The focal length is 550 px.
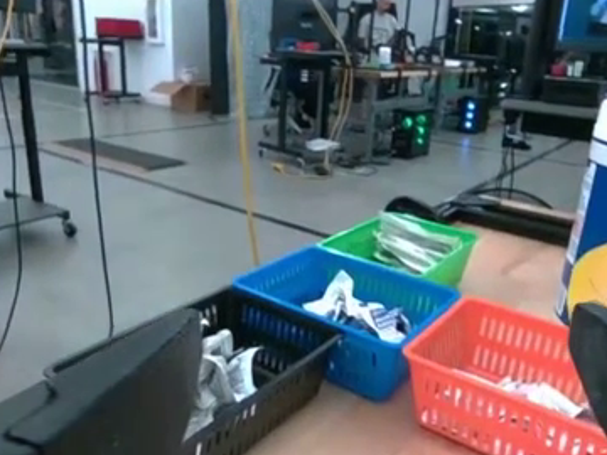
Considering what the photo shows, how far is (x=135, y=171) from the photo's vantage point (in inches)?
145.45

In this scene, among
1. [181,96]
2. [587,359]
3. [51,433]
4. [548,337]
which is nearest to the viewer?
[51,433]

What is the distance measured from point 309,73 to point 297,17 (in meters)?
0.432

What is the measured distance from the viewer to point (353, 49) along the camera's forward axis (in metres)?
4.128

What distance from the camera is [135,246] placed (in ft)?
8.351

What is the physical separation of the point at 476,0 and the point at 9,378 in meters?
4.452

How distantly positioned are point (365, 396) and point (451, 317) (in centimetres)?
8.7

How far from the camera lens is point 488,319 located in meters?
0.419

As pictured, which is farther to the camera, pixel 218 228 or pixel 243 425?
pixel 218 228

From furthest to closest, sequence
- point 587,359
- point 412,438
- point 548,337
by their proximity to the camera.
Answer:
point 548,337 > point 412,438 > point 587,359

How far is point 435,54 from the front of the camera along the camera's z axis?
455.1 cm

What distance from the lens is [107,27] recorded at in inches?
211.37

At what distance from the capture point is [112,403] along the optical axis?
74 mm

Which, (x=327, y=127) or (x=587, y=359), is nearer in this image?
(x=587, y=359)

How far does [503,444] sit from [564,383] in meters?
0.095

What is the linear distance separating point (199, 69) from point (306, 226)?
3219 millimetres

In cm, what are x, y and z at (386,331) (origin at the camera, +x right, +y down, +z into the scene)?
(6.4, 7.9, 41.3)

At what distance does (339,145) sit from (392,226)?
360.5cm

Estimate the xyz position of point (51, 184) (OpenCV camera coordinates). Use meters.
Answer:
(-1.587, -0.272, 3.520)

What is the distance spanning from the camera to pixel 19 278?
227.3 cm

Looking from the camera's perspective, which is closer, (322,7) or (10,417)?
(10,417)

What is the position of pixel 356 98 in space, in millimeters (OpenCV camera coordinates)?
(409, -982, 4147)

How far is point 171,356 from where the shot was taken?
9.1cm
